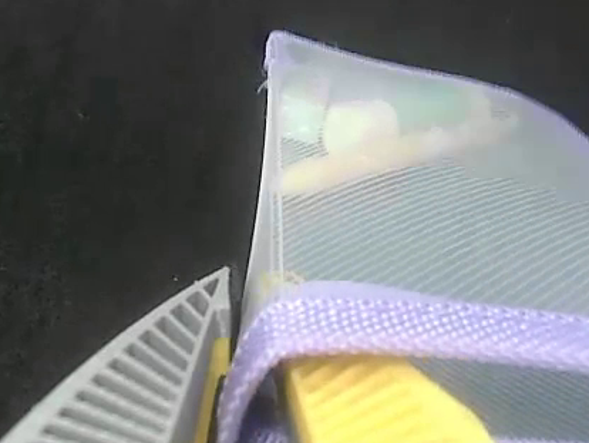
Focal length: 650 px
From where this photo was taken, how far away is point x=379, y=90?
approximately 26cm
So how far away from us is point x=234, y=14 in this picture?
approximately 27cm
what depth is point x=14, y=29 at
approximately 26cm
Looking from the camera, how much further away is point x=64, y=170 than point x=181, y=373?
approximately 16cm
Distance between point x=379, y=90 and point x=181, y=373 please
approximately 18cm
Estimate the distance from the camera to point x=7, y=336.
approximately 27cm
What distance is point x=312, y=81 from the camera at?
approximately 26cm
Please estimate how far point x=234, y=14 lies from point x=7, y=336.
approximately 16cm
